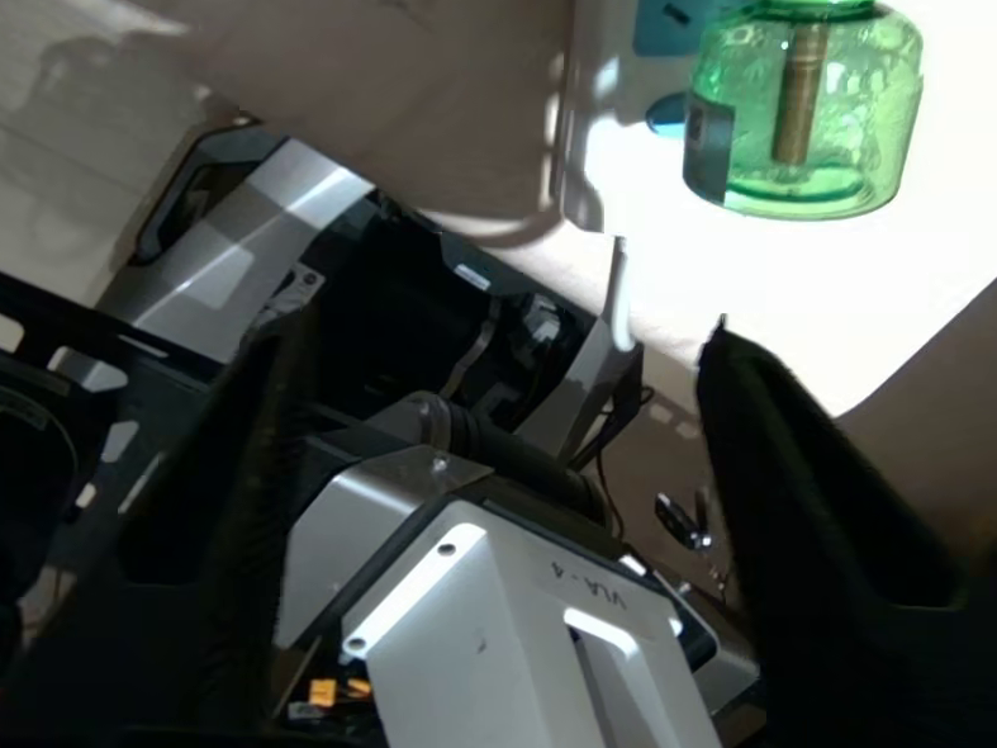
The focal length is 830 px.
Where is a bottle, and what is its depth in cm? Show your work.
Position in the image: (805, 80)
Edges: (689, 101), (914, 113)
Apparent span = √((914 - 689)² + (113 - 101)²) = 225 px
Real span ≈ 4.4 cm
Distance from the camera = focal length × real span / apparent span = 830 × 4.4 / 225 = 16.2 cm
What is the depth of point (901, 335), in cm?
30.7
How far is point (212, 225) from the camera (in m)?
0.79
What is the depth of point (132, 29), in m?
0.22
